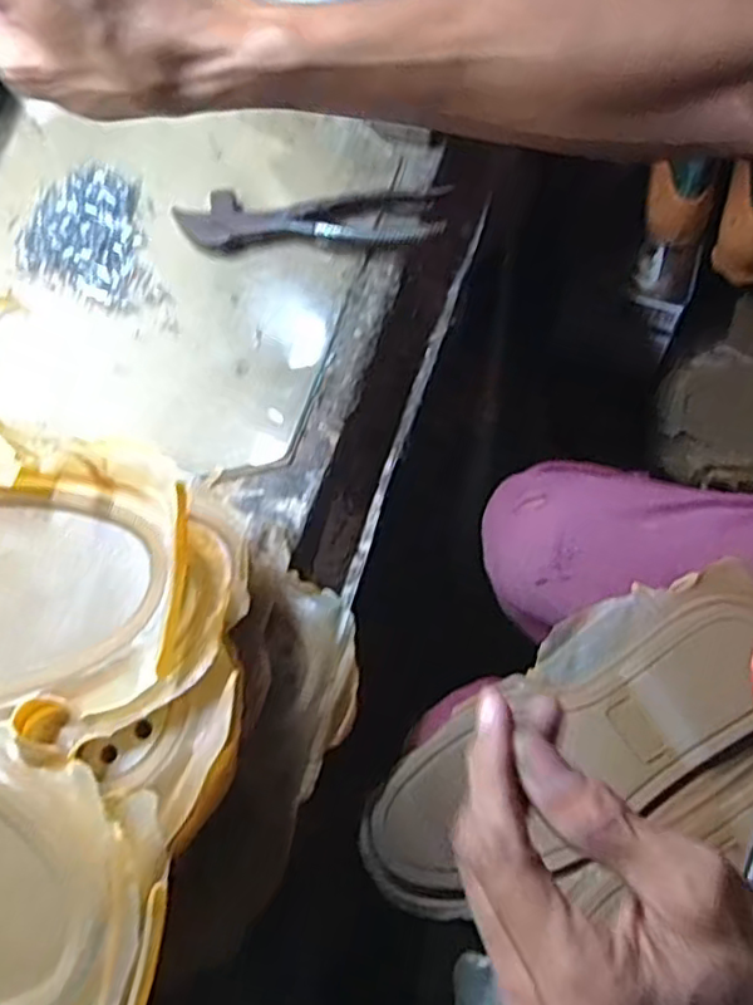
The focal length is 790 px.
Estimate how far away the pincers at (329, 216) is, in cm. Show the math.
Edges: (175, 222), (445, 218)
Real span ≈ 18.7 cm
Span in the image = √((445 - 175)² + (222 - 218)²) = 270 px
Depth = focal length × real span / span in the image = 790 × 18.7 / 270 = 54.7 cm
